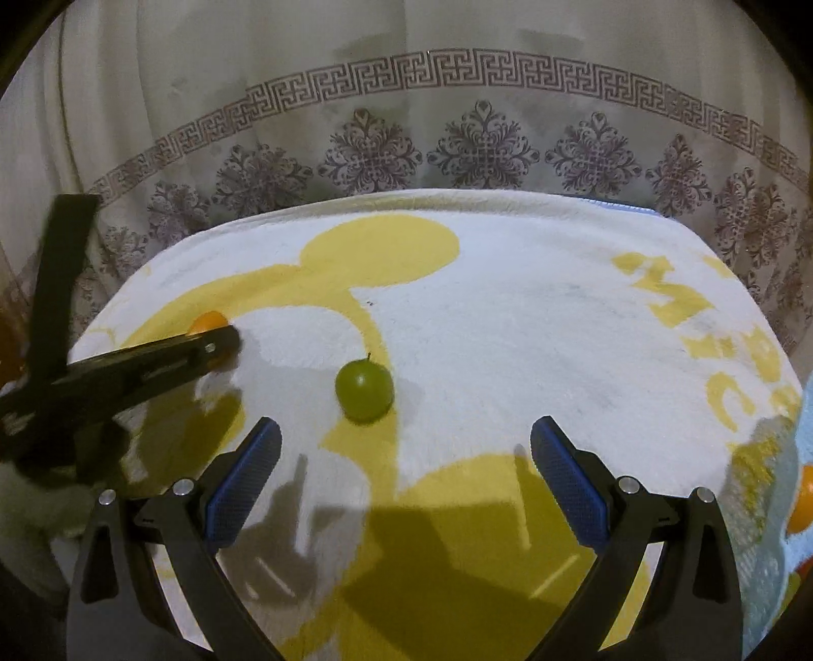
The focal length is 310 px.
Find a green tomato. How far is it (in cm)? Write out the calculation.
Position in the image: (365, 391)
Edge pixels: (354, 360), (375, 419)
Size in pixels = √((375 - 354)² + (419 - 360)²) = 63 px
Physical size ≈ 3.1 cm
Distance from the camera = focal length × physical size / size in pixels = 310 × 3.1 / 63 = 15.3 cm
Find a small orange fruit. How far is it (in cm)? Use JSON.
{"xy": [210, 320], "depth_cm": 19.2}
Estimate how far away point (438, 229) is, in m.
0.29
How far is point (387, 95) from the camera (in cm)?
30.6
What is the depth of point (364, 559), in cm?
10.6
